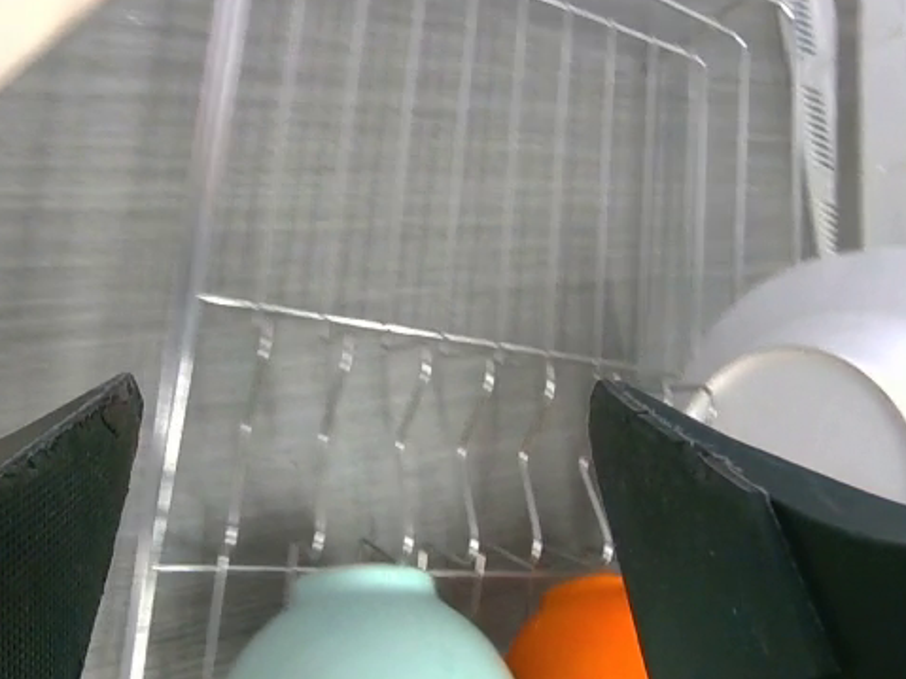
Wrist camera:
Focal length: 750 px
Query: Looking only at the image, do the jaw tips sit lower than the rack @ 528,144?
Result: Yes.
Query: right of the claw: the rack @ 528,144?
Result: yes
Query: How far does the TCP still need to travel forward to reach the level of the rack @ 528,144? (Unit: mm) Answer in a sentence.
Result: The forward distance from the fingertips along the tool axis to the rack @ 528,144 is 252 mm.
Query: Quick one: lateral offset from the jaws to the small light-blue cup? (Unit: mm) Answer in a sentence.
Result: The side-to-side move that centers the gripper on the small light-blue cup is 3 mm to the left.
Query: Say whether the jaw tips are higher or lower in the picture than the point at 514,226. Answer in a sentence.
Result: The jaw tips are lower in the picture.
